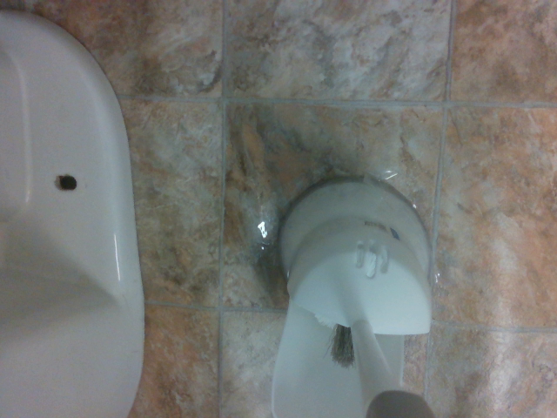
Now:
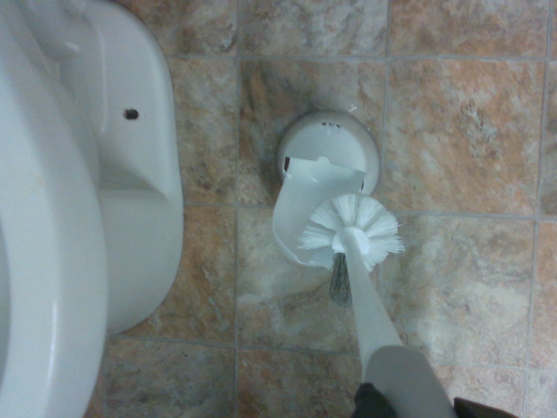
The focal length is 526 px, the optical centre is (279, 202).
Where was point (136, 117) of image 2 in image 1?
[73, 186]
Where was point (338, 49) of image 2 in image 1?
[372, 89]
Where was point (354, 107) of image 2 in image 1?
[394, 174]
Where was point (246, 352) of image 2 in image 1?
out of view
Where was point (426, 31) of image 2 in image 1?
[507, 67]
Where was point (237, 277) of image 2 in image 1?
[223, 406]
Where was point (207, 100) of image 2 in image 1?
[178, 159]
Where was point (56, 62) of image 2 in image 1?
out of view
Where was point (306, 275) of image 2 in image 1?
hidden
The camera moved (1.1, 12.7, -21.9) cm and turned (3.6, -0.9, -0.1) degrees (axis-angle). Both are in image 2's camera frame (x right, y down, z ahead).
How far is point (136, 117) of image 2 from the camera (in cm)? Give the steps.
In image 1: (73, 186)
Lens distortion: small
Without the rotation = (73, 186) rotated by (-3.6, 0.9, 0.1) degrees = (82, 219)
Shift in y = 219 - 117 = 102 px
Pixels from centre = 219 - 202 = 17 px
Depth = (focal length * move down - pixels from centre * move ahead) / shift = (526 * 12.7 - 17 * (-21.9)) / 102 = (6680.2 - (-372.3)) / 102 = 7052.5 / 102 = 69.1 cm
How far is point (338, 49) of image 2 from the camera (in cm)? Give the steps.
In image 1: (372, 89)
Lens distortion: small
Without the rotation = (372, 89) rotated by (-3.6, 0.9, 0.1) degrees = (380, 123)
Shift in y = 123 - 49 = 74 px
Pixels from centre = 123 - 202 = -79 px
Depth = (focal length * move down - pixels from centre * move ahead) / shift = (526 * 12.7 - (-79) * (-21.9)) / 74 = (6680.2 - 1730.1) / 74 = 4950.1 / 74 = 66.9 cm
